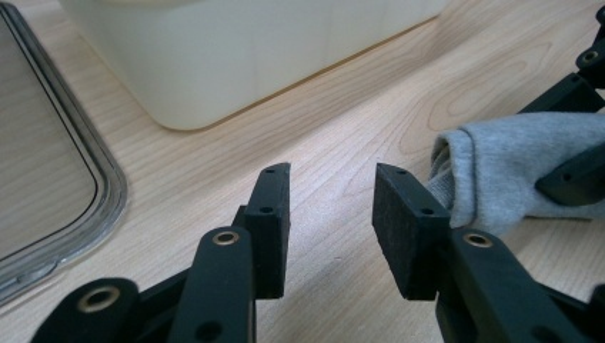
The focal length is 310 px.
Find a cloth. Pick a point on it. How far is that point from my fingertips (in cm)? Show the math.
Where the fingertips would meet: pixel (329, 192), depth ~ 11.4 cm
Cloth: pixel (494, 155), depth ~ 12.2 cm
Forward = object depth - fingertip depth = 12.2 - 11.4 = 0.8 cm
Right of the fingertips ~ 6.6 cm
Down from the fingertips ~ -1.4 cm
Distance = sqrt(forward**2 + right**2 + down**2) = sqrt(0.8**2 + 6.6**2 + (-1.4)**2) = 6.8 cm
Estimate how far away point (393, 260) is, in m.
0.087
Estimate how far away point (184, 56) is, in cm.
14.0
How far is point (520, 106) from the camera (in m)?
0.205
